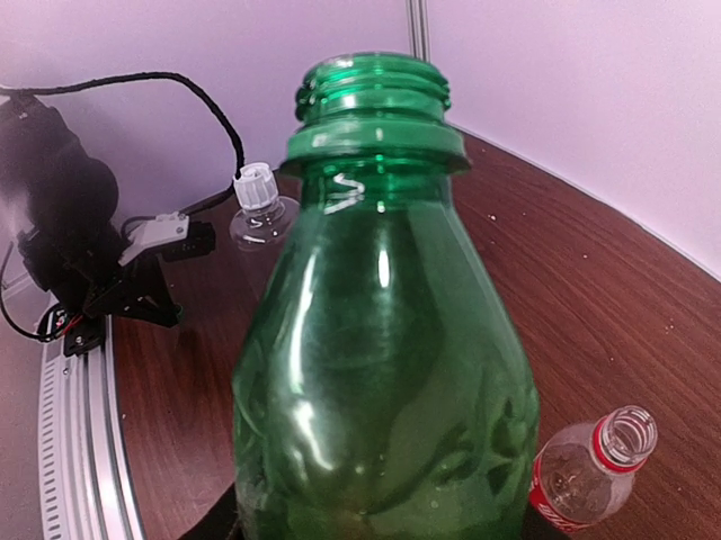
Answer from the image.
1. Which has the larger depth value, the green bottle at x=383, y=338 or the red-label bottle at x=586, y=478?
red-label bottle
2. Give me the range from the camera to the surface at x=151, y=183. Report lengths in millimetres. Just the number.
620
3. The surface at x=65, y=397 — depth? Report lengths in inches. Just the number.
13.7
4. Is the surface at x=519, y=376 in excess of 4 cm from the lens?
yes
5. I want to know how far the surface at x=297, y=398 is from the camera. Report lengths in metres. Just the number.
0.055
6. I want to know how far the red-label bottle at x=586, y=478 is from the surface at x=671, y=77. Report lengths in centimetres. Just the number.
49.4
